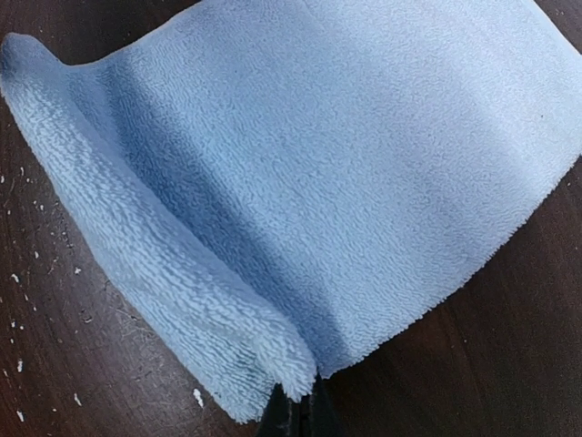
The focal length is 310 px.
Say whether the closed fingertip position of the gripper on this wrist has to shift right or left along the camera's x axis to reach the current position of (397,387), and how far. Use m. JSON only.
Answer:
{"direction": "right", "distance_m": 0.041}

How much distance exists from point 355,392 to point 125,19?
229 mm

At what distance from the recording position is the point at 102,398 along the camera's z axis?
0.10 meters

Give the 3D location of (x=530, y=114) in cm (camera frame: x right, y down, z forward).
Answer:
(12.2, -5.3, 12.2)

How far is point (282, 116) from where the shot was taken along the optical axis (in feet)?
0.38

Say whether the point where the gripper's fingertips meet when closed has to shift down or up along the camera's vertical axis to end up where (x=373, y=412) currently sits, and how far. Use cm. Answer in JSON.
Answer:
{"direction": "down", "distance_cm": 2.8}

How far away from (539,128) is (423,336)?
0.396ft

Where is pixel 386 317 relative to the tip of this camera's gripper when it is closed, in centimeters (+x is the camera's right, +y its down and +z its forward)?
(3.2, -1.7, 1.7)

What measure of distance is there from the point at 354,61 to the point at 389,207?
0.07 metres

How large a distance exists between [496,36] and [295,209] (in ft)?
0.50

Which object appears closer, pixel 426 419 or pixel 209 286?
pixel 209 286

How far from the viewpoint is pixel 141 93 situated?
11.6 cm

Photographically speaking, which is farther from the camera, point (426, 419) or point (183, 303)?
point (426, 419)

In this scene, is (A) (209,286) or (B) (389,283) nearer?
(A) (209,286)

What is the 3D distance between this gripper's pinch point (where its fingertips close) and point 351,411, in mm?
38

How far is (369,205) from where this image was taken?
113 mm

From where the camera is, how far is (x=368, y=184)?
114mm

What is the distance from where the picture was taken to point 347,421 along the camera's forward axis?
108 millimetres

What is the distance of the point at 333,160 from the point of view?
115 millimetres

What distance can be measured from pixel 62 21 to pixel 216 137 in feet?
0.55

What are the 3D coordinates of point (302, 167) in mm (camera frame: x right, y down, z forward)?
(3, -18, 114)

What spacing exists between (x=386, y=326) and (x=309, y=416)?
0.179 feet

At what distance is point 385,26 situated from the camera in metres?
0.13

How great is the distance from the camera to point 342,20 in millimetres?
125

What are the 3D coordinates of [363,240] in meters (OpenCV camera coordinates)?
(0.025, 0.009, 0.111)
